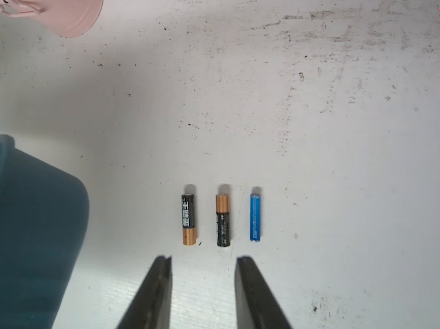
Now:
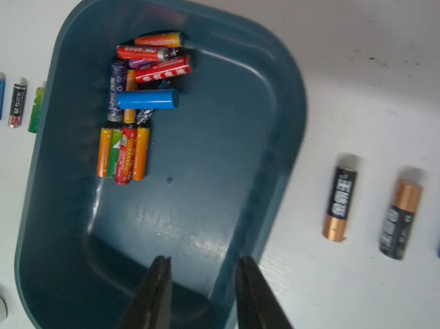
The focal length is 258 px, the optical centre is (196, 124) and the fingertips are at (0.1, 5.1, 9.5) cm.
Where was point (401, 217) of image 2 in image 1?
[219, 217]
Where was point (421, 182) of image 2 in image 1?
[230, 192]
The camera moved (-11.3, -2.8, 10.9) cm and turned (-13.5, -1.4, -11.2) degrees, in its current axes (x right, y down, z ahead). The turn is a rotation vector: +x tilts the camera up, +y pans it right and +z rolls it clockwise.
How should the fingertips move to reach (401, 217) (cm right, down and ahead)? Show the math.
Match in image 1: (219, 217)
Lens distortion: small
Without the rotation = (219, 217) rotated by (13.5, 1.4, 11.2) degrees = (212, 156)
Parallax in x = 212 − 401 = -189 px
Pixels from centre = 212 − 196 = 16 px
Depth = (focal length × move right − pixels from centre × move ahead) ÷ parallax = (258 × (-11.3) − 16 × 10.9) ÷ (-189) = (-2915.4 − 174.4) ÷ (-189) = -3089.8 ÷ (-189) = 16.3 cm
Right of the camera ≈ 13.0 cm
Down from the camera ≈ 5.5 cm
Offset = (right, down, depth) − fingertips = (13.0, 5.5, 16.3) − (0.1, 5.1, 9.5) = (12.9, 0.4, 6.8) cm
Between the fingers? no
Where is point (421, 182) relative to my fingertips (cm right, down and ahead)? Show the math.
Match in image 1: (230, 192)
Lens distortion: small
Without the rotation = (230, 192) rotated by (13.5, 1.4, 11.2) degrees = (227, 136)
Parallax in x = 227 − 421 = -194 px
Pixels from centre = 227 − 196 = 31 px
Depth = (focal length × move right − pixels from centre × move ahead) ÷ parallax = (258 × (-11.3) − 31 × 10.9) ÷ (-194) = (-2915.4 − 337.9) ÷ (-194) = -3253.3 ÷ (-194) = 16.8 cm
Right of the camera ≈ 14.7 cm
Down from the camera ≈ 3.5 cm
Offset = (right, down, depth) − fingertips = (14.7, 3.5, 16.8) − (0.1, 5.1, 9.5) = (14.6, -1.6, 7.3) cm
Between the fingers? no
